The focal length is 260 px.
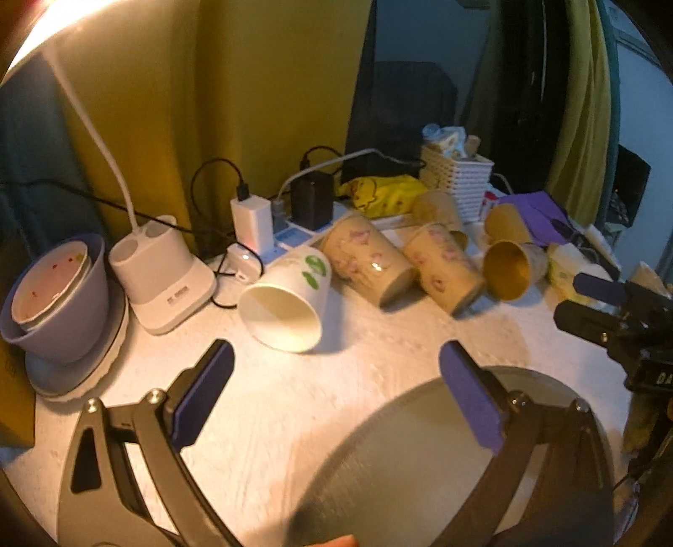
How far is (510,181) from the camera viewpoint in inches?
32.58

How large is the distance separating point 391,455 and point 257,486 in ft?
0.31

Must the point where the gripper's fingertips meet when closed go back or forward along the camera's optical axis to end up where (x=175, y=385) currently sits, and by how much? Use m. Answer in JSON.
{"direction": "back", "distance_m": 0.058}

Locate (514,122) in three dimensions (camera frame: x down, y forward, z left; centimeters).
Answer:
(-58.4, 69.0, -70.3)

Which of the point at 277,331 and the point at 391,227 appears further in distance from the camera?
the point at 391,227

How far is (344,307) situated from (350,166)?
0.23 meters

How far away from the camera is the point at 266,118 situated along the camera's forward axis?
0.24 m

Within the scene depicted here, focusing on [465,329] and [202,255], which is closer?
[465,329]

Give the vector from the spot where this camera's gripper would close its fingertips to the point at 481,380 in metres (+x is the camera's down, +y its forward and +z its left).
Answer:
(0.004, -0.055, -0.053)

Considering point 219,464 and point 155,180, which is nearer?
point 219,464

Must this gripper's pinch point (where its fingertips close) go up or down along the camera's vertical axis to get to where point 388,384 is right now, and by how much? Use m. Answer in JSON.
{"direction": "down", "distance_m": 0.057}

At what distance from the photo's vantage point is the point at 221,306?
0.25 meters

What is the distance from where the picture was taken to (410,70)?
0.39 metres

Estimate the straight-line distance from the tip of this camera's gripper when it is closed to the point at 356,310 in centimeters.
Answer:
12.7

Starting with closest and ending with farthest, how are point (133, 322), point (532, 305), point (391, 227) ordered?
point (133, 322) < point (532, 305) < point (391, 227)

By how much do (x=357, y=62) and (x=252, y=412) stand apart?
0.39 metres

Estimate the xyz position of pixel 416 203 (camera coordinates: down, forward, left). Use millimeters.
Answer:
(-99, 346, -118)

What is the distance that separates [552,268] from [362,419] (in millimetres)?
330

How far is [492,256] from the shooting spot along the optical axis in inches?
10.65

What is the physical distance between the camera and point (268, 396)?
180 millimetres

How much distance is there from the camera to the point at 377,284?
229mm

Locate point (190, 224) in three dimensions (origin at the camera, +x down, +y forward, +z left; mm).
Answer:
(-55, 260, 165)

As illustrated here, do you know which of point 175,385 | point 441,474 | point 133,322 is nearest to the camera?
point 175,385

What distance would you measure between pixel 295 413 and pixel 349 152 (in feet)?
1.18

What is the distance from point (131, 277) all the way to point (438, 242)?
31.5 centimetres

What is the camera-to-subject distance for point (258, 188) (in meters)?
0.30

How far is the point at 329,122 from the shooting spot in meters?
0.29
